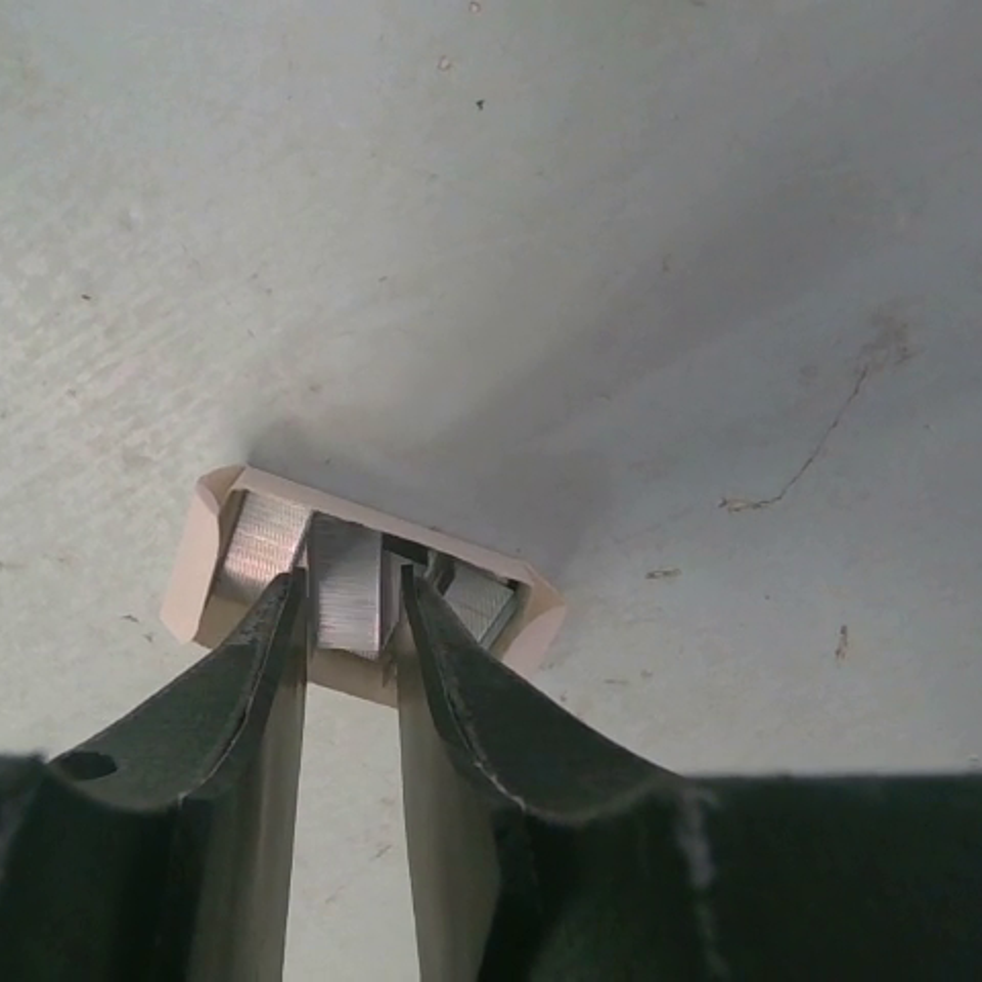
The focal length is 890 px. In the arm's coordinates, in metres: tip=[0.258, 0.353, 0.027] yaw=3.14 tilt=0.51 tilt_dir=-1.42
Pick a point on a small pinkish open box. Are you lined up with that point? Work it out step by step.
Small pinkish open box: pixel (201, 563)
Where the gripper would land: (355, 564)
Error right in the picture ≈ -0.026 m
Error up in the picture ≈ 0.003 m
Picture right, in the arm's axes = (cos(yaw), sin(yaw)) = (cos(3.14), sin(3.14)) = (-1.000, 0.002)
Picture up, in the arm's axes = (-sin(yaw), cos(yaw)) = (-0.002, -1.000)
Move = error right × picture right + error up × picture up = -0.026 × (-1.000, 0.002) + 0.003 × (-0.002, -1.000) = (0.026, -0.003) m
New position = tip + move = (0.258, 0.353) + (0.026, -0.003) = (0.284, 0.350) m
Distance to move = √(0.026² + (-0.003)²) = 0.026 m
Lined up (within 0.02 m)? 0.026 ≥ 0.02, so no
